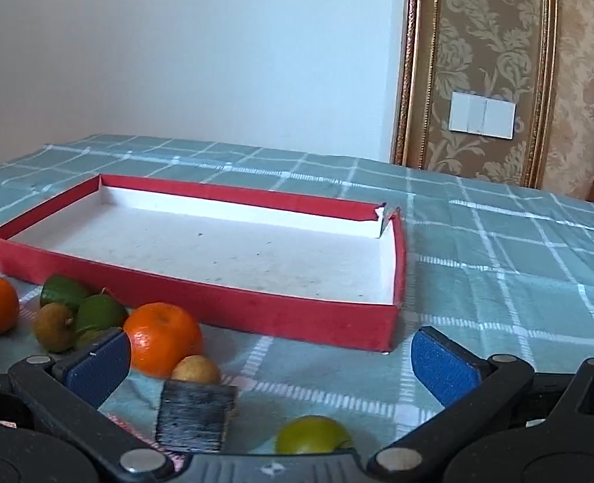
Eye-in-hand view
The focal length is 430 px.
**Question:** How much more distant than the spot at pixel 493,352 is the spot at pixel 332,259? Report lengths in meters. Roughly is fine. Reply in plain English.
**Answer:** Depth-wise, the spot at pixel 332,259 exceeds the spot at pixel 493,352 by 0.11 meters.

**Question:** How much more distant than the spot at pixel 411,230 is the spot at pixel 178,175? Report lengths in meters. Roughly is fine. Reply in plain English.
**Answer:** Depth-wise, the spot at pixel 178,175 exceeds the spot at pixel 411,230 by 0.12 meters.

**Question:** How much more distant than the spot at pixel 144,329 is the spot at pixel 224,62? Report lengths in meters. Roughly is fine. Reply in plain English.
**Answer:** Depth-wise, the spot at pixel 224,62 exceeds the spot at pixel 144,329 by 0.72 meters.

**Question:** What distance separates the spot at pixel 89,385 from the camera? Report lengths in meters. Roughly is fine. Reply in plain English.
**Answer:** The estimated depth of the spot at pixel 89,385 from the camera is 0.10 meters.

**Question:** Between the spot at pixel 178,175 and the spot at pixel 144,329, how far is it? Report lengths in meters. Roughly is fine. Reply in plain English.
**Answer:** The spot at pixel 178,175 lies at a distance from the spot at pixel 144,329 of about 0.41 meters.

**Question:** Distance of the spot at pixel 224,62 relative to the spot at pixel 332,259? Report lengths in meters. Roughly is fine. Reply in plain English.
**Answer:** A straight line from the spot at pixel 332,259 to the spot at pixel 224,62 would be 0.73 meters long.

